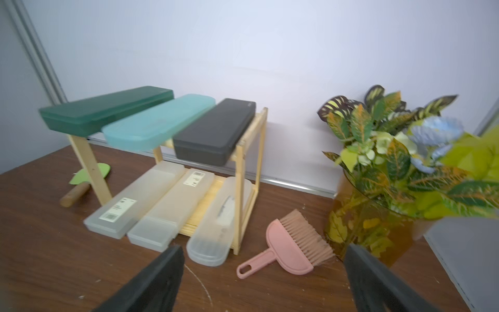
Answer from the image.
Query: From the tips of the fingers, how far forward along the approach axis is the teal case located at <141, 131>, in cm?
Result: Ignoring sideways offset, the teal case located at <141, 131> is ahead of the fingertips along the approach axis by 15.9 cm.
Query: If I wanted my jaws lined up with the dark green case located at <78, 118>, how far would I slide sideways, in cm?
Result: To line the gripper up with the dark green case located at <78, 118>, it needs to move 24.1 cm left.
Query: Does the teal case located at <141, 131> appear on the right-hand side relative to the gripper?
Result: no
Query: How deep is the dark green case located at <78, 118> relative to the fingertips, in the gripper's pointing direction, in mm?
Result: Moving straight along its axis, the tool tip reaches the level of the dark green case located at <78, 118> after 168 mm.
